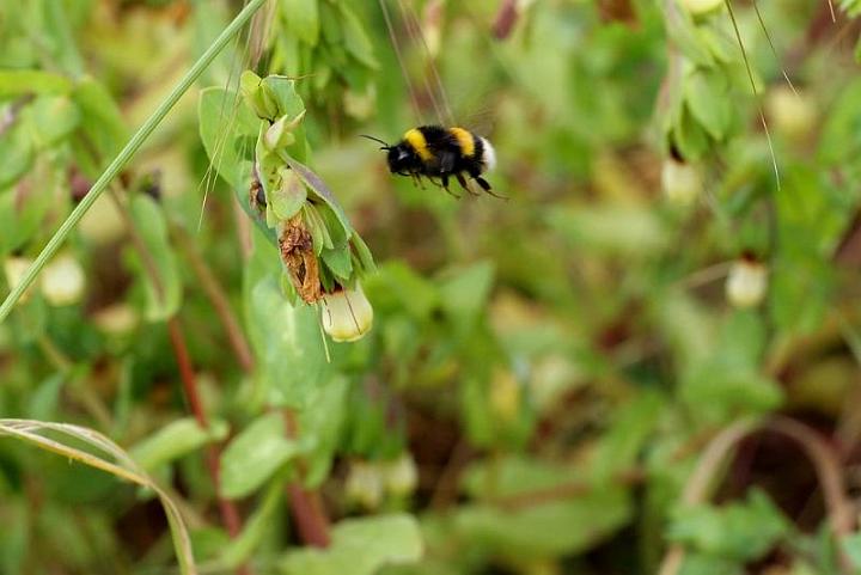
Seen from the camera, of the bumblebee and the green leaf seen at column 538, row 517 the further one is the green leaf.
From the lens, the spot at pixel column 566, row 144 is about forty-five centimetres away.
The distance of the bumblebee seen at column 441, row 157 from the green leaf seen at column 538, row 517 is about fourteen centimetres.
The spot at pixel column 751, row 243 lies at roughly thirty-seven centimetres from the camera.
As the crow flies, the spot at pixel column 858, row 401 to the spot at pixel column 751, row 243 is eight centimetres.
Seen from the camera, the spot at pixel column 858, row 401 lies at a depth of forty-three centimetres.
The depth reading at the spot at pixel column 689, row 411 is forty-three centimetres.
